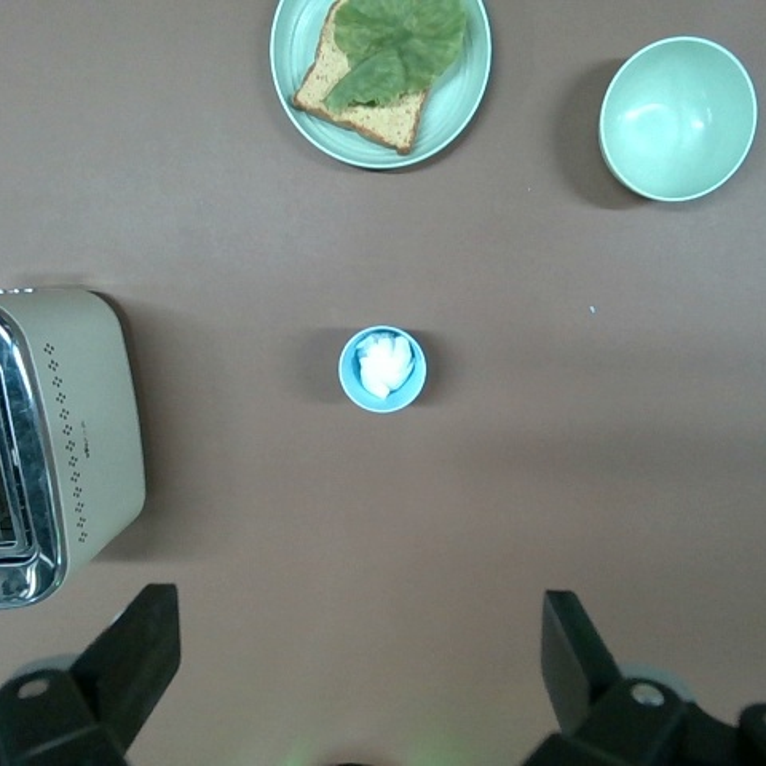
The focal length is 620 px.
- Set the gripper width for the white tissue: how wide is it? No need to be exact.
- 5 cm
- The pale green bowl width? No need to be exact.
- 13 cm
